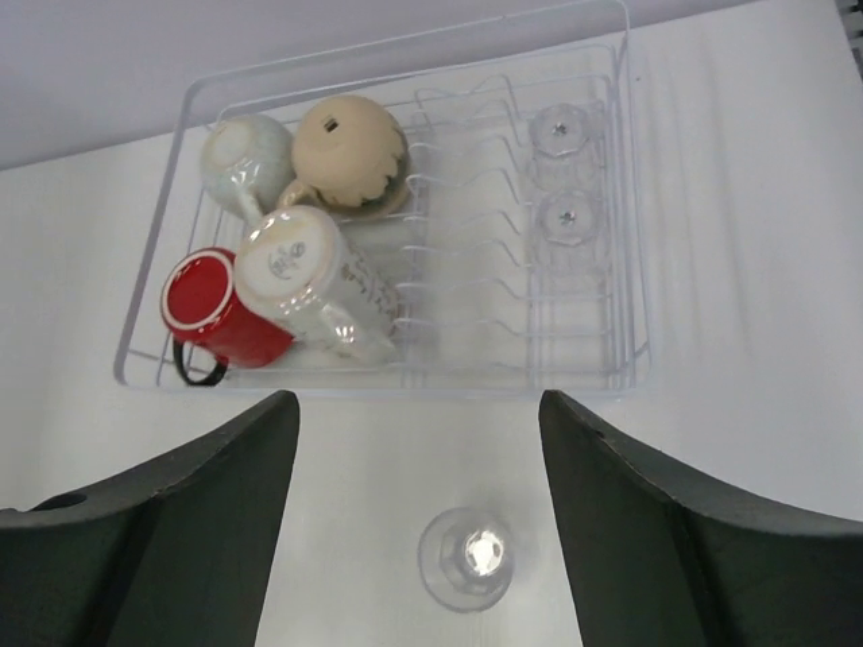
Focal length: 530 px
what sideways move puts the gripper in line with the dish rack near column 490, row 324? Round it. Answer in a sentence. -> My estimate is 6 centimetres to the right.
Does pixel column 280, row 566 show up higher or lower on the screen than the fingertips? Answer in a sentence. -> In the image, pixel column 280, row 566 appears lower than the fingertips.
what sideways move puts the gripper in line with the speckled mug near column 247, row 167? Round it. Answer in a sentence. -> My estimate is 16 centimetres to the left.
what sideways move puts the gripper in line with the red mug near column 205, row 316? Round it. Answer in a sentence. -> My estimate is 17 centimetres to the left.
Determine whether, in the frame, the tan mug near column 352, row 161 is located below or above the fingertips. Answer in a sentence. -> In the frame, the tan mug near column 352, row 161 is above the fingertips.
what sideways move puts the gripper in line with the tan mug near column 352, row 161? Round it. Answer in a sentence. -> My estimate is 6 centimetres to the left.
